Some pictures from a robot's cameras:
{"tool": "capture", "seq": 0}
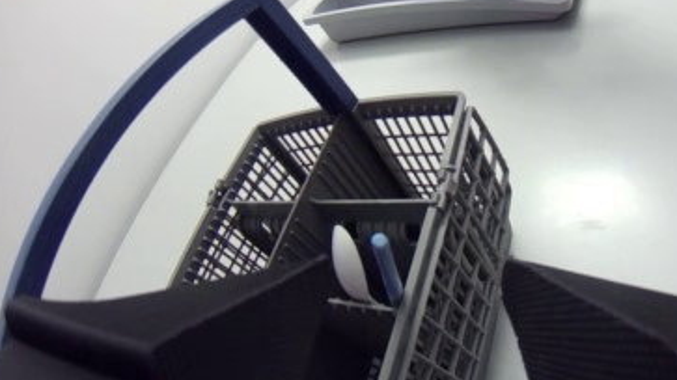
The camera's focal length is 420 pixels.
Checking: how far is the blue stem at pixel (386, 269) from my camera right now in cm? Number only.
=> 15
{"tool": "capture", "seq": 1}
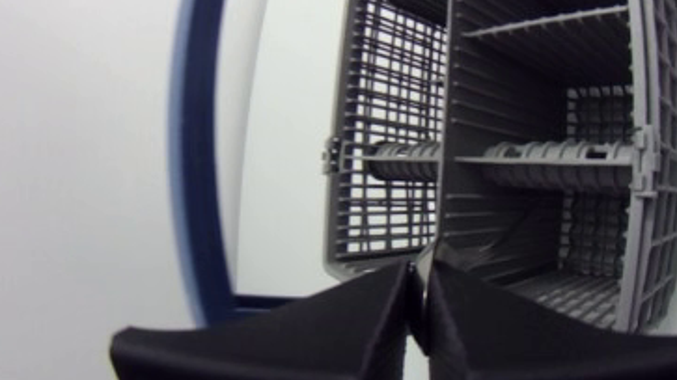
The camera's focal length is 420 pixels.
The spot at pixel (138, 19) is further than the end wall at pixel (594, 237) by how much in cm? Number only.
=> 30
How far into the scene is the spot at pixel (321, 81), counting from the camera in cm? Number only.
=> 45
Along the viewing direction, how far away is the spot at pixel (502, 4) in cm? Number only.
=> 17
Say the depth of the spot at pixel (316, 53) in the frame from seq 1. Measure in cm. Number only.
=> 46
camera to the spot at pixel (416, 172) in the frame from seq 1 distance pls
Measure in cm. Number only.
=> 20
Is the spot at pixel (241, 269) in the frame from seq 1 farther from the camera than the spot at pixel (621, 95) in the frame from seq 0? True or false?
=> True
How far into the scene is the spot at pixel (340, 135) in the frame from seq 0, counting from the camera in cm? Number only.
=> 23
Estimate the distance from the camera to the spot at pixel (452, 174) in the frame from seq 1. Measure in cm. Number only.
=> 16
